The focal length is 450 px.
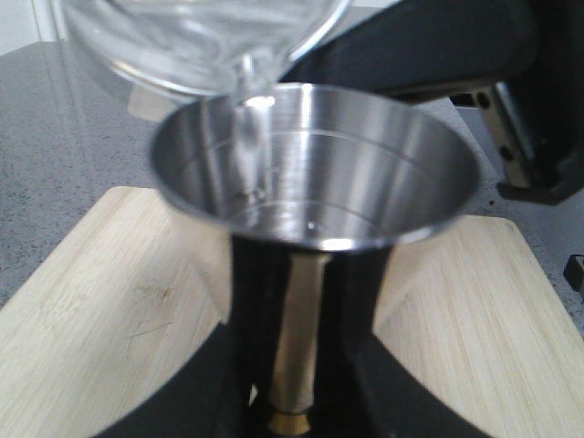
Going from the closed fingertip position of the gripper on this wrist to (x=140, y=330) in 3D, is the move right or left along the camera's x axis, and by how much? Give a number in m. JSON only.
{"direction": "left", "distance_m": 0.070}

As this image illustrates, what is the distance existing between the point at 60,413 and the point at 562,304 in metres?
0.242

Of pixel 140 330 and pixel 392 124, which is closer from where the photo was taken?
pixel 392 124

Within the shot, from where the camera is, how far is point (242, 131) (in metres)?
0.084

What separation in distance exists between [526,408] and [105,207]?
25.8 centimetres

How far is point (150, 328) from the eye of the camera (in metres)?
0.212

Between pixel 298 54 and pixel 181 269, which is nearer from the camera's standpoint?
pixel 298 54

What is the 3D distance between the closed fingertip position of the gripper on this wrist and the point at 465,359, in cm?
12.5

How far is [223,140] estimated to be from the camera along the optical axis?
82 mm

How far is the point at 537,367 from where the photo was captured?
0.204m

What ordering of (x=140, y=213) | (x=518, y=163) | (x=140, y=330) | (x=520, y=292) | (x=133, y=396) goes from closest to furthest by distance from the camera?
(x=518, y=163) < (x=133, y=396) < (x=140, y=330) < (x=520, y=292) < (x=140, y=213)

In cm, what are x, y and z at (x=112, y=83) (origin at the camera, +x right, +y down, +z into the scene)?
(-3.9, -2.6, 9.9)

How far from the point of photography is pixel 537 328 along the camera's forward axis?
8.82 inches

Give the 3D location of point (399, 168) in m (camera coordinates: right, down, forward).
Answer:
(0.019, -0.006, 0.079)

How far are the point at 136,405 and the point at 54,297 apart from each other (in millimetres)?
81

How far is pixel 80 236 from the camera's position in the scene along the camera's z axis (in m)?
0.269

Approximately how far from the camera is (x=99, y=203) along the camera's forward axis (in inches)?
11.84

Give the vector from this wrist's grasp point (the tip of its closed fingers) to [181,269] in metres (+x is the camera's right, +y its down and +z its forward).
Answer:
(-0.061, 0.005, 0.131)

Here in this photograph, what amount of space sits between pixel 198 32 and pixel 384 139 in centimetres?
7.3

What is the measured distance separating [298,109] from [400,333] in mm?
163

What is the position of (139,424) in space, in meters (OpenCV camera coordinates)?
(-0.021, 0.030, 0.061)

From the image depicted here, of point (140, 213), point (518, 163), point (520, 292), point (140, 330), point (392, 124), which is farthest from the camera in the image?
point (140, 213)

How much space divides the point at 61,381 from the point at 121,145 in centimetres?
27.5

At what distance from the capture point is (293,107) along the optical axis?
85 mm

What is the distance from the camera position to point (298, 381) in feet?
0.243

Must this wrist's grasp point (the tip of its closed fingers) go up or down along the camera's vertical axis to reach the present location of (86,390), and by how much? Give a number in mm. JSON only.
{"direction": "down", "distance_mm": 43}

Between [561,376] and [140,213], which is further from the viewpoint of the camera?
[140,213]
